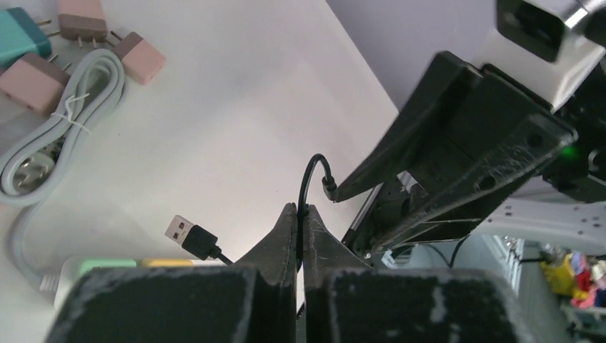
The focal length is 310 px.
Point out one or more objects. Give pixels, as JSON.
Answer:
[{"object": "thin black cable", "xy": [306, 179]}]

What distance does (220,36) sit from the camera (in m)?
0.45

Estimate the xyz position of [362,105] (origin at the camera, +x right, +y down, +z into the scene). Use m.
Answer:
(0.117, -0.136, 0.620)

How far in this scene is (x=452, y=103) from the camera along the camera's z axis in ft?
0.68

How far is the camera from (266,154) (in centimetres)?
45.5

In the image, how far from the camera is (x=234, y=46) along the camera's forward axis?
46.0cm

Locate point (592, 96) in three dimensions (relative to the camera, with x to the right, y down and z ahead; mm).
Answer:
(190, -51, 202)

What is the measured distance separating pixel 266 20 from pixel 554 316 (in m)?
4.11

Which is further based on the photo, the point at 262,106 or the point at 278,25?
the point at 278,25

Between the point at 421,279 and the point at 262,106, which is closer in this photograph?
the point at 421,279

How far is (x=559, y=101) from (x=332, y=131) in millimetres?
389

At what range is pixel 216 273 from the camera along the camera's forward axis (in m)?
0.03

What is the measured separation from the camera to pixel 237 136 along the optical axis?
1.413ft

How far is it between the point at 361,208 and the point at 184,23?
401 mm

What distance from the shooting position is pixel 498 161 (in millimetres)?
175

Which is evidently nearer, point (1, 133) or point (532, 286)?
point (1, 133)

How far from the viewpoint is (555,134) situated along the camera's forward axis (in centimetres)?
15.8

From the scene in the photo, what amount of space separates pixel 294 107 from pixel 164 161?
0.743 ft
